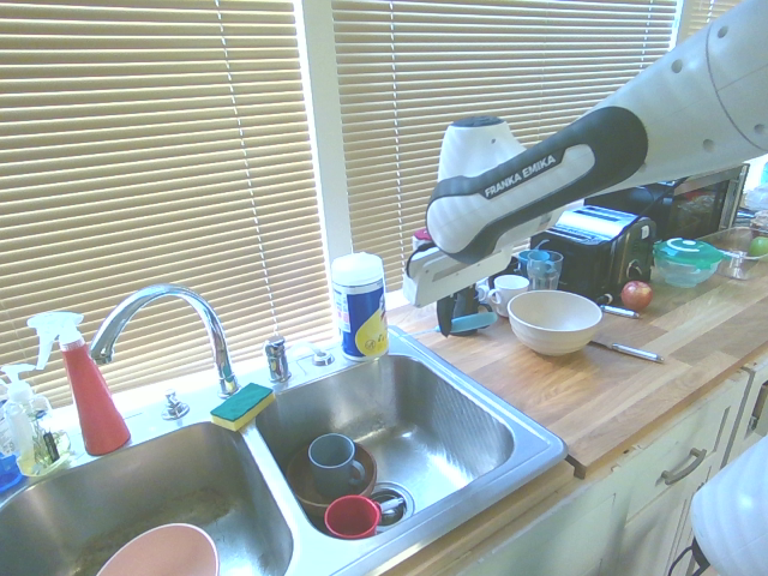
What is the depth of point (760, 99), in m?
0.34
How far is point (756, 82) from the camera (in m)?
0.33
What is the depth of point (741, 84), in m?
0.34
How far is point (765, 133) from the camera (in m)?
0.35
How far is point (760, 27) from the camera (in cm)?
32.7
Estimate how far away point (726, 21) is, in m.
0.35
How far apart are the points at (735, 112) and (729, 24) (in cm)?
6.3
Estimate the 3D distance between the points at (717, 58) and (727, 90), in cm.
2.5
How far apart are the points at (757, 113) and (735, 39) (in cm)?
5.5
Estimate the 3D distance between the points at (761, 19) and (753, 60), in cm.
2.7
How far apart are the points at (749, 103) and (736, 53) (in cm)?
3.6
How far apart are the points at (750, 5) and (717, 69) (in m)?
0.05
